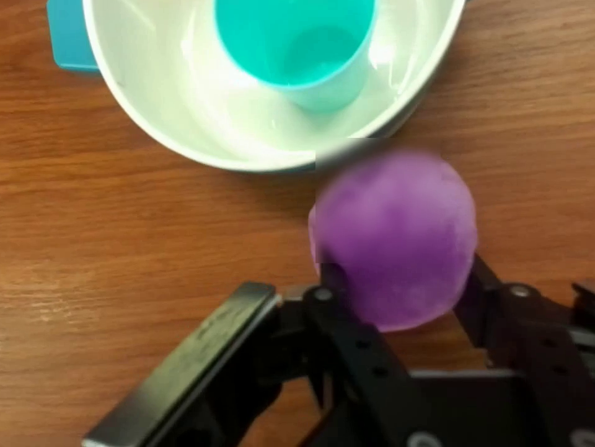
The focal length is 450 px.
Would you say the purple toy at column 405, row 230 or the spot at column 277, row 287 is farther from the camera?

The spot at column 277, row 287.

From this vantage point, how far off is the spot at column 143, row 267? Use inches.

Approximately 8.9in.

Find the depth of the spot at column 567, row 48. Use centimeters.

Approximately 17.8cm.

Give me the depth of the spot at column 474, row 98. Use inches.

Approximately 7.3in.

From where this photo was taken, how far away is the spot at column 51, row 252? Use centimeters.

Approximately 23.7cm.

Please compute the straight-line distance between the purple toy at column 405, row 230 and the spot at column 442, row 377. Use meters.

Approximately 0.058m.

